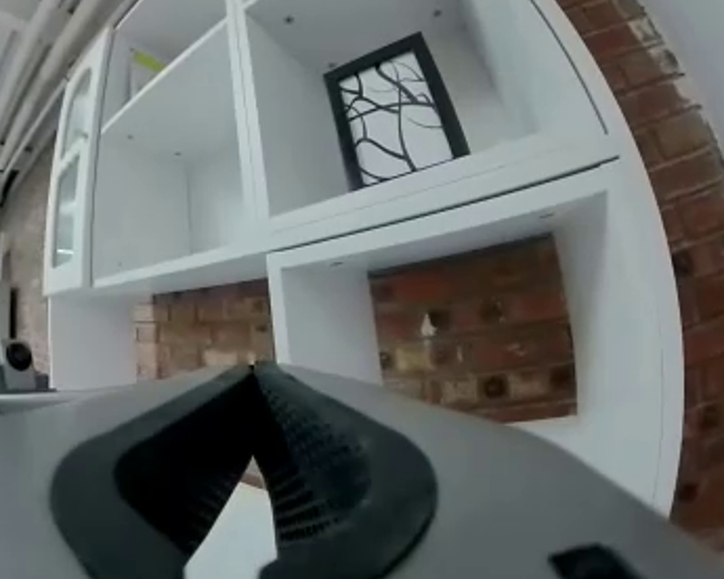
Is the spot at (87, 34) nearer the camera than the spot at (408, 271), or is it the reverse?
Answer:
The spot at (408, 271)
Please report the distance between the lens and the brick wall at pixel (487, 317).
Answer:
~51.1 cm
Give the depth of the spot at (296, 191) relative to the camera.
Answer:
~33.3 cm
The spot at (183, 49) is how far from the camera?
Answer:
~56.5 cm
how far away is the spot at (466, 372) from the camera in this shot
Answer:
~52.5 cm
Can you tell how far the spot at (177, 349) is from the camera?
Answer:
~76.9 cm
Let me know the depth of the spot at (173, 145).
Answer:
~55.2 cm
